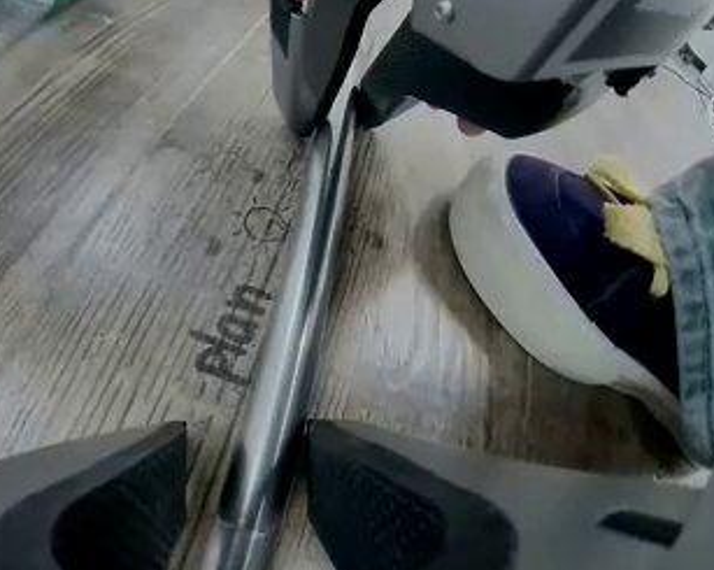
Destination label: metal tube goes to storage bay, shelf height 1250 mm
What's the camera's distance to the point at (450, 412)? Measure in cm.
=> 14
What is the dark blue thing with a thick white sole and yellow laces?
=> A shoe
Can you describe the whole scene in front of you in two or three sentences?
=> A shiny metal tube runs across a wood-grain surface, between the dark-padded jaws at the bottom of the view and another grey and black gripper-like device at the top. The word "plan" and some faint doodles are marked on the surface to the left of the tube. On the right is a dark blue shoe with a thick white sole and yellow laces, below a denim trouser leg.
How far is the point at (280, 336) from where the picture was taken? Measure in cm.
=> 13
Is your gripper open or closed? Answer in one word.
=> Open
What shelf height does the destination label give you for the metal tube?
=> The label gives a shelf height of 1250 mm.
